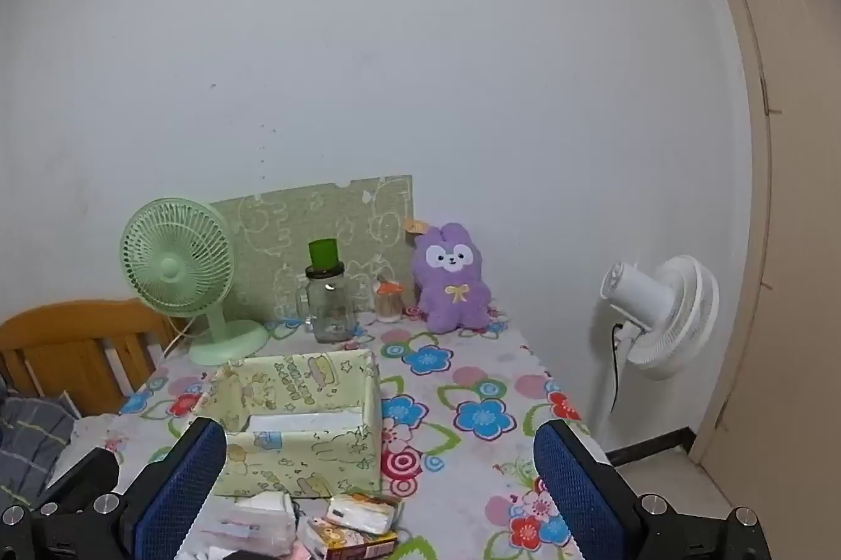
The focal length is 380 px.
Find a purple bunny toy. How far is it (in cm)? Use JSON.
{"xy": [455, 296], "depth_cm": 67.4}
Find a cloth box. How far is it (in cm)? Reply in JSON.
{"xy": [301, 420], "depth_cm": 47.5}
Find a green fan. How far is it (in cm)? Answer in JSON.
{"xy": [177, 252], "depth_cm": 54.3}
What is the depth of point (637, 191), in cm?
73.4
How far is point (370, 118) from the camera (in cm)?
67.9
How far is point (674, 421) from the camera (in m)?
1.032
